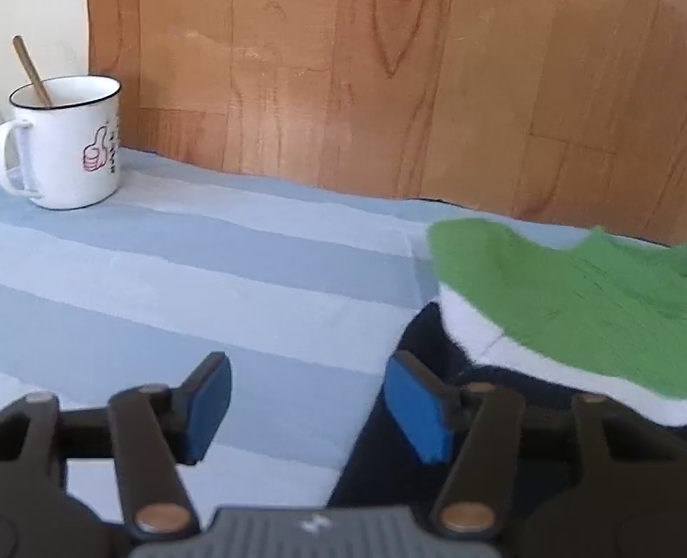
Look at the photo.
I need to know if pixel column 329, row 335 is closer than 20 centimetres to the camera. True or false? false
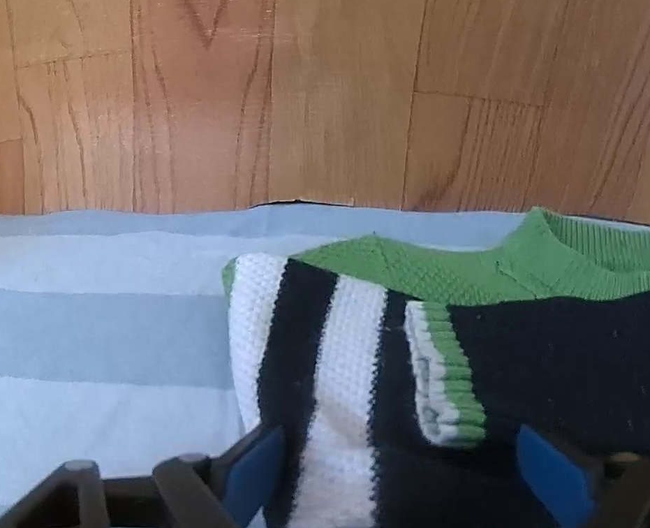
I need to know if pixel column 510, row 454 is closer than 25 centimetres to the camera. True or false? true
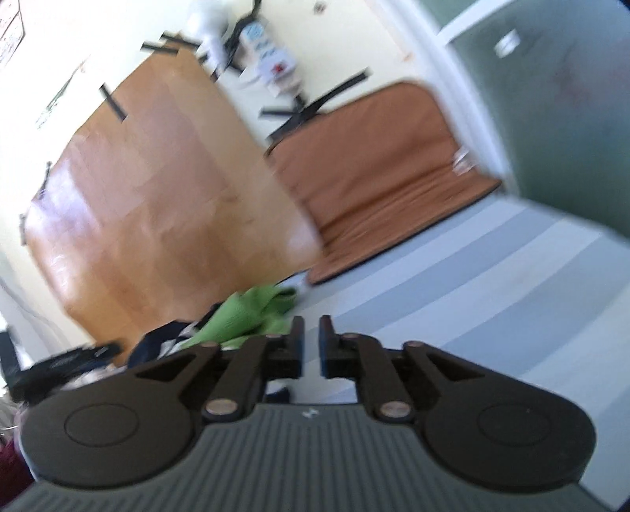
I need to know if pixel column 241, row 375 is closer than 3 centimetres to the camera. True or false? false
